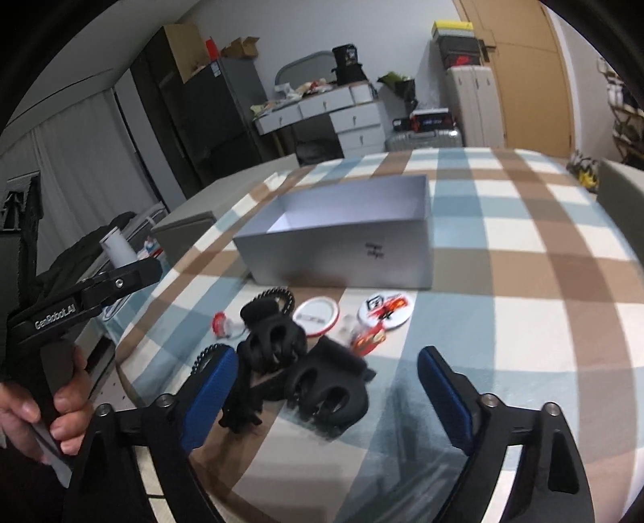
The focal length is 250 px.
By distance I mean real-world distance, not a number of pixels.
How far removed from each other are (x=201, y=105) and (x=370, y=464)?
2.487 meters

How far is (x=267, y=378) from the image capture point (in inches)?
6.71

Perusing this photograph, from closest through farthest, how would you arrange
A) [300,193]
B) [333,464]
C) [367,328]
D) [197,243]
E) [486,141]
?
[333,464], [367,328], [300,193], [197,243], [486,141]

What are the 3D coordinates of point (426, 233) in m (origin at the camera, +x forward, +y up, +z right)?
(0.159, 0.032, 0.066)

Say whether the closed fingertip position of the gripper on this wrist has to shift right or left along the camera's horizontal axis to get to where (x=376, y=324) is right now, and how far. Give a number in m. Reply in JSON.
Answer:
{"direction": "right", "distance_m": 0.031}

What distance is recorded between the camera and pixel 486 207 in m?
0.252

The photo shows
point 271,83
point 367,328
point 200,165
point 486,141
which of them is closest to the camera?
point 367,328

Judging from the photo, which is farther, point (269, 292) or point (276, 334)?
point (269, 292)

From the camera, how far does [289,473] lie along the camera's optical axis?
11.1 cm

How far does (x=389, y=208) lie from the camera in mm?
254

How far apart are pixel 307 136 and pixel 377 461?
2375 mm

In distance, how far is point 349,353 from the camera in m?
0.126

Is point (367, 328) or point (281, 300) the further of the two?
point (281, 300)

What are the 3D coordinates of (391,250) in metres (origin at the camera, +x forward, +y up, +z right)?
(0.178, 0.022, 0.046)

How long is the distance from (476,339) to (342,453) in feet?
0.364

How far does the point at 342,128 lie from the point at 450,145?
2.500ft

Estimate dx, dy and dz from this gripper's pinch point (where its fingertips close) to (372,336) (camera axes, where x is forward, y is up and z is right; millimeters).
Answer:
(29, -1, 28)

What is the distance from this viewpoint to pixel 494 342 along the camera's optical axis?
0.439 ft

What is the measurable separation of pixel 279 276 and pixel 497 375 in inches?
8.09

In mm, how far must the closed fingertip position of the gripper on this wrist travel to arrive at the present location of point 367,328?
40

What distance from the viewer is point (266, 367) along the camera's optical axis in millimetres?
164

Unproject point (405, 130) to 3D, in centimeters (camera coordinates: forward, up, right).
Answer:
(127.9, 91.8, 47.1)

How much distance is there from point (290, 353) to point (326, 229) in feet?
0.309

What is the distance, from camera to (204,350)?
0.666 feet

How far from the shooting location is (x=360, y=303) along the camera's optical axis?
20.3 centimetres

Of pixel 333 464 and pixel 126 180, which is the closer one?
pixel 333 464

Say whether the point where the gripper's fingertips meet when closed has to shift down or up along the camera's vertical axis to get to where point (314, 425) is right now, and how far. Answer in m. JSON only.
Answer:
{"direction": "down", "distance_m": 0.053}
